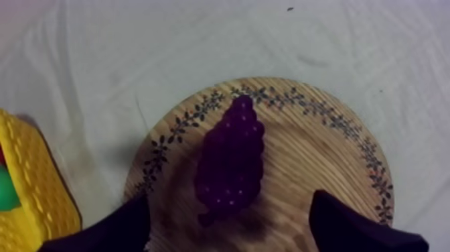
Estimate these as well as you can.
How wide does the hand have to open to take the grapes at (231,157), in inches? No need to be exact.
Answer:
3 inches
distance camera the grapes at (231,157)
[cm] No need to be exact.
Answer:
29 centimeters
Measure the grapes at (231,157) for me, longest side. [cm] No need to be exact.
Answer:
15 centimeters
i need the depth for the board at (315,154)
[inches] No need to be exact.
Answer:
11 inches
